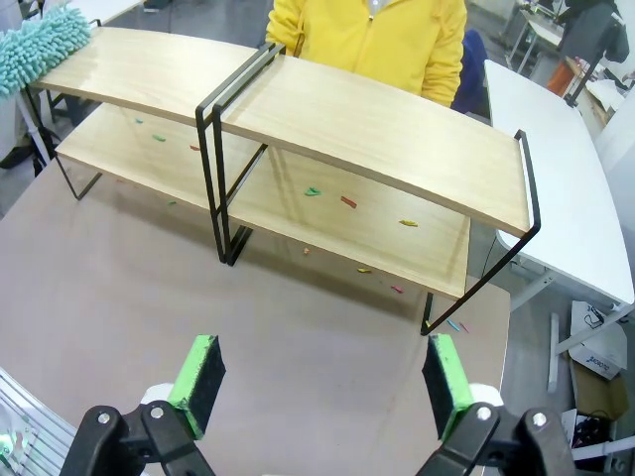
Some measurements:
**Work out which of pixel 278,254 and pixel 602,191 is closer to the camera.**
pixel 278,254

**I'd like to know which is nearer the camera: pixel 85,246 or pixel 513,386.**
pixel 85,246

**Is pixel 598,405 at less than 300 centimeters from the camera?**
yep

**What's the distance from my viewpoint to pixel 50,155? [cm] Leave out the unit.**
152.2

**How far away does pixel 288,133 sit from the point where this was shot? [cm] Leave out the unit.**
39.1

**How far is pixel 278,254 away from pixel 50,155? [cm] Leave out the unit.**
169.2

